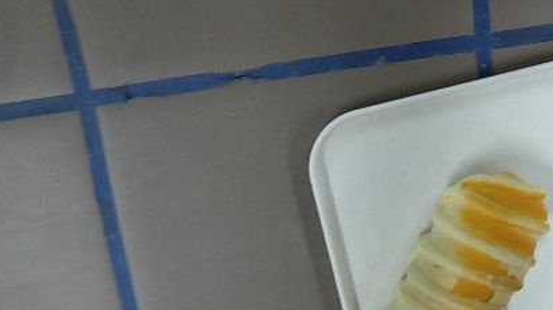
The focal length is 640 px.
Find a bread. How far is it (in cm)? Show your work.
Pixel: (473, 258)
Edges: (410, 259), (505, 309)
Size in pixels = √((505 − 410)² + (309 − 259)²) = 107 px
Physical size ≈ 6.2 cm
Depth = focal length × physical size / size in pixels = 640 × 6.2 / 107 = 37.1 cm
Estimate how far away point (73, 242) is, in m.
0.387
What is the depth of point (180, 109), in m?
0.372
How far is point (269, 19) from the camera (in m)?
0.363
